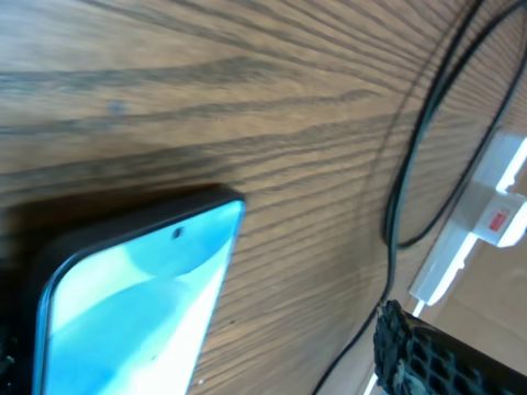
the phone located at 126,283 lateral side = left
